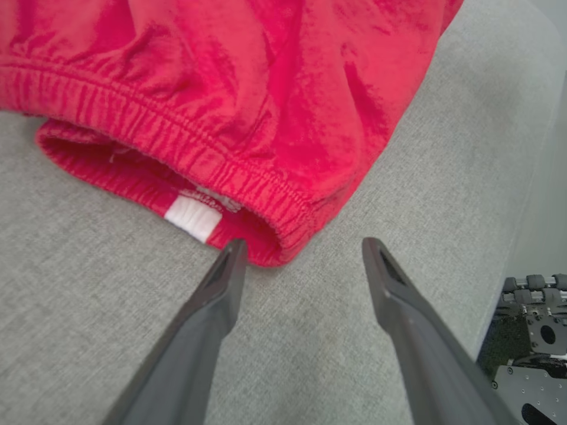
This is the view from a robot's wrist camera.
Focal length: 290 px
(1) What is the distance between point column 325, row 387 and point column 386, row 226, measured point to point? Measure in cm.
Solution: My estimate is 9.2 centimetres.
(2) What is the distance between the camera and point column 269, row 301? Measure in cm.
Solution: It's 13.4 centimetres away.
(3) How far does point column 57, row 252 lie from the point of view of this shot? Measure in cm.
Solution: About 12.1 centimetres.
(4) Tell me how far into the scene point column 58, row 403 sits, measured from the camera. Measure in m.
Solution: Close to 0.101 metres.
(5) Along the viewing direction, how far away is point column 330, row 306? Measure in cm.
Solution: I'd say 14.1 centimetres.
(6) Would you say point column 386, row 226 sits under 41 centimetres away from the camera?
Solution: Yes
